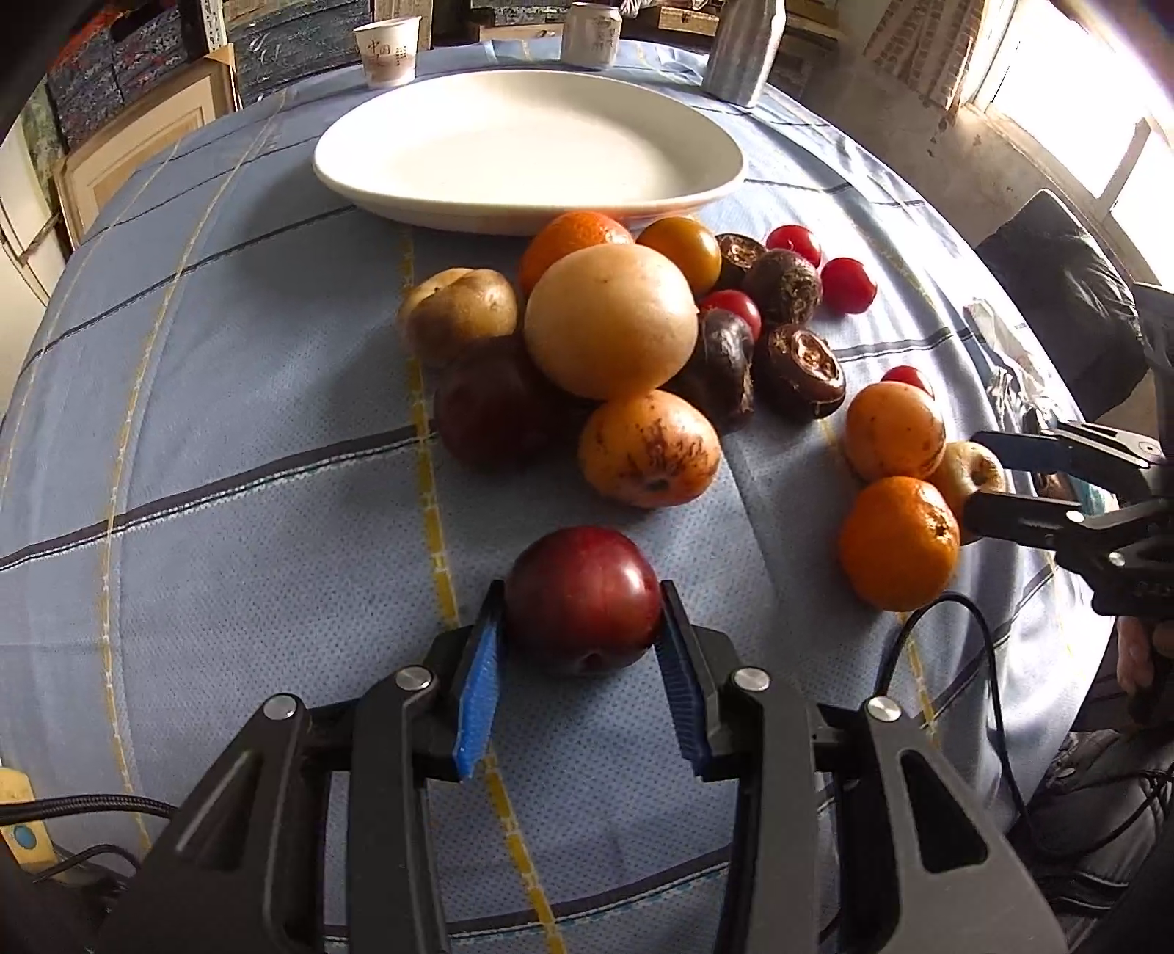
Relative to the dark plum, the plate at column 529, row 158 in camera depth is farther.
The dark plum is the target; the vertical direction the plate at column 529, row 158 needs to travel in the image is down.
